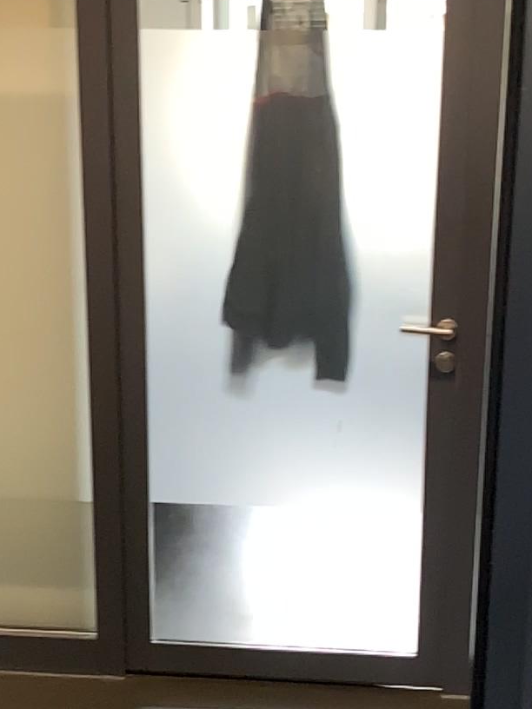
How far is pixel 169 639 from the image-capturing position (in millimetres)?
3829

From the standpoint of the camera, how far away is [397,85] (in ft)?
11.6

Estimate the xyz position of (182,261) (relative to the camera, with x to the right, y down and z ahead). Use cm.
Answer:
(-22, -24, 368)

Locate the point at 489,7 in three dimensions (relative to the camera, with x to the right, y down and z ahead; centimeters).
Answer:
(54, -83, 345)

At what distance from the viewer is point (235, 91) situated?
3621mm

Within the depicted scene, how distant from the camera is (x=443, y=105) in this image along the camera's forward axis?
350 centimetres

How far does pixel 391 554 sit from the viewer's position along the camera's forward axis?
3.75m

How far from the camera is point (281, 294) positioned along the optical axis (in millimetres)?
3690

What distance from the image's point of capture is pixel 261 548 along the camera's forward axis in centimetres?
378

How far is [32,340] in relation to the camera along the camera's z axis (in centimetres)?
384

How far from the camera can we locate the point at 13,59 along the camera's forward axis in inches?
145
